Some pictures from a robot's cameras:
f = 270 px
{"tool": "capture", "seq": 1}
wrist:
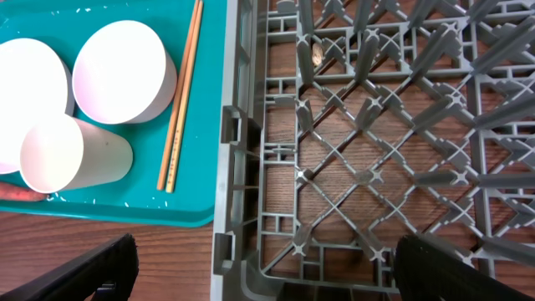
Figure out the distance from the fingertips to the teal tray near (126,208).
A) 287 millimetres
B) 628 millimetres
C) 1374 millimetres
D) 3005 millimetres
A
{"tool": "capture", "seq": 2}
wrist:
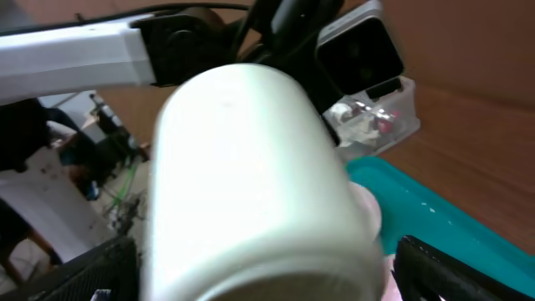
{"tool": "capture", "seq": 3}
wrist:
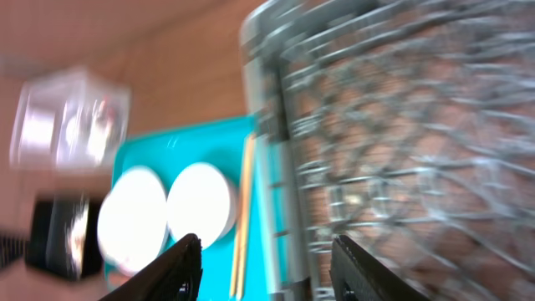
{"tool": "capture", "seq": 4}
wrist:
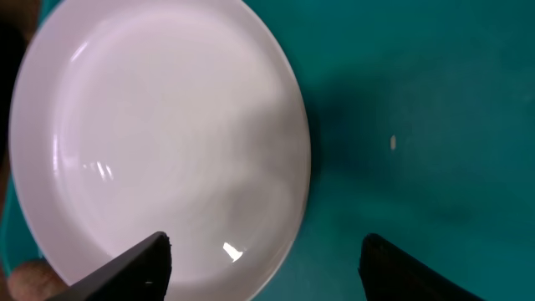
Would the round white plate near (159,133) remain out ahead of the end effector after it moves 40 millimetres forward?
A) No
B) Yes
B
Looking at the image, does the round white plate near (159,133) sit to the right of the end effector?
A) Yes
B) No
B
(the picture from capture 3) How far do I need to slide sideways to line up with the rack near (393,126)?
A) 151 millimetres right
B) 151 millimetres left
A
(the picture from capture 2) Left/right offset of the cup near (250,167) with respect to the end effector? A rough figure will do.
3 millimetres left.
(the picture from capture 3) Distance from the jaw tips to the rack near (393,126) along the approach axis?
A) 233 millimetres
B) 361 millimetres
A
